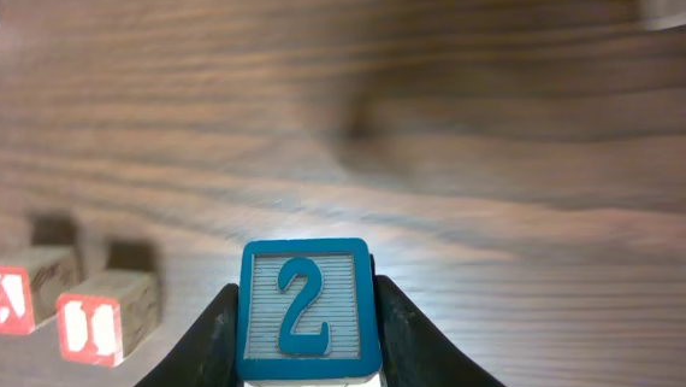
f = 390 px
Quick one: is the cube @ <21, 281> leftward of the tool tip? Format: JSON
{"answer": true}
how far the block @ <110, 310> from gripper fingers
Give it in inches. Format: JSON
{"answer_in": 4.3}
How far is the cube @ <21, 281> beyond where the jaws currently end, along the gripper axis? Give it in inches. Format: JSON
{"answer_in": 2.6}
